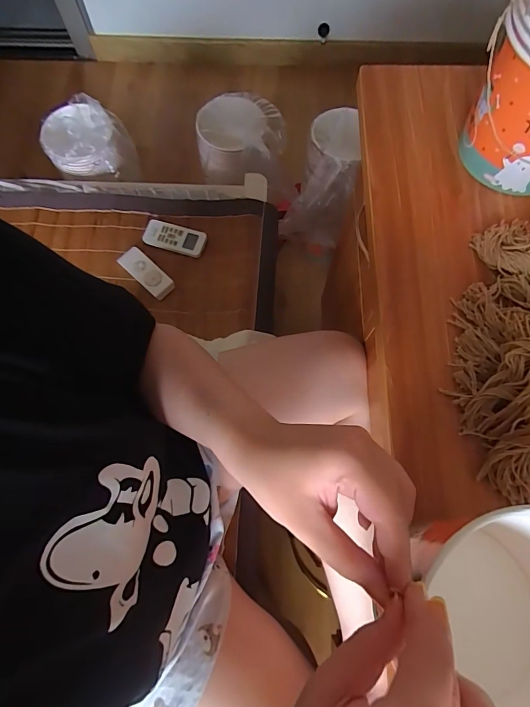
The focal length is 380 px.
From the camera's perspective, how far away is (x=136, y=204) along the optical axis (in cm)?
81.3

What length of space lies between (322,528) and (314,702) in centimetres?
7.7

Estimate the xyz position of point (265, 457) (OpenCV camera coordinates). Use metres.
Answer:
(0.001, 0.068, 0.251)

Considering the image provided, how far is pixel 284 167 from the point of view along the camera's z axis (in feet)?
2.953

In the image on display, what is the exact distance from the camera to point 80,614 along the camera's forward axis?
0.869ft

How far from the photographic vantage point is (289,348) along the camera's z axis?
0.587 meters

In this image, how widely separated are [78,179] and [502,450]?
3.119 feet

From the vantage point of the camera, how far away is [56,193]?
82.5 centimetres

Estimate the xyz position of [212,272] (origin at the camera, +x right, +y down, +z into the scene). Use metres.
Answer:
(-0.106, -0.165, 0.776)

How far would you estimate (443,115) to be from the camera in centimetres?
48.1

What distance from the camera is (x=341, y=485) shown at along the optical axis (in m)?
0.220

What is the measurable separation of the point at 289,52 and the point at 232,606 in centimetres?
163.6

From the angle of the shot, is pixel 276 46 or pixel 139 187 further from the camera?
pixel 276 46

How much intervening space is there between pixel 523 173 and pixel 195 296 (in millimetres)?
554

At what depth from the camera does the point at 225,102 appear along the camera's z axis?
859mm

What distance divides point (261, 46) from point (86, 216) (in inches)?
39.16

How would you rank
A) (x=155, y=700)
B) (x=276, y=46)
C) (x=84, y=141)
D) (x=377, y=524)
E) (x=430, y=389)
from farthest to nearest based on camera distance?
(x=276, y=46), (x=84, y=141), (x=155, y=700), (x=430, y=389), (x=377, y=524)

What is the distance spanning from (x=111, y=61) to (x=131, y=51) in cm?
8.2

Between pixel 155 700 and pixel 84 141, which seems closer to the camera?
pixel 155 700

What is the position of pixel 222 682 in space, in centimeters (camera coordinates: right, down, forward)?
(-5.6, 42.6, 49.5)

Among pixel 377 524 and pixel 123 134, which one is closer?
pixel 377 524

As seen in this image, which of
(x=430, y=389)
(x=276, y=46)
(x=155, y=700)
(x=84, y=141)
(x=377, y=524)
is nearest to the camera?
(x=377, y=524)

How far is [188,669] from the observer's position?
1.531 ft
